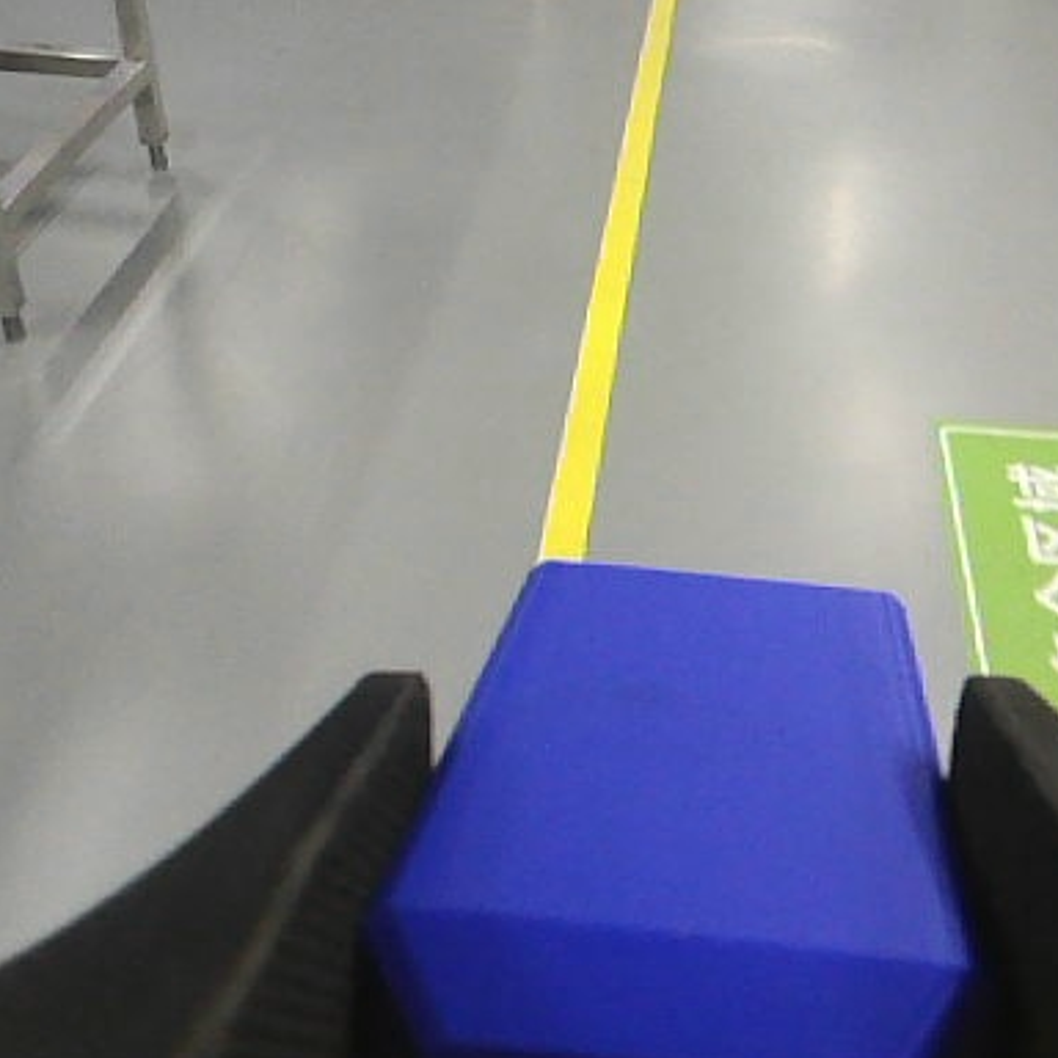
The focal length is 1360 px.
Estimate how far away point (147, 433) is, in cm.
177.9
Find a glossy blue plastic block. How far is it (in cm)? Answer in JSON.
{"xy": [665, 918], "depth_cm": 9.6}
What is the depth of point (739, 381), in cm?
197.7
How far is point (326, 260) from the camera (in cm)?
217.3
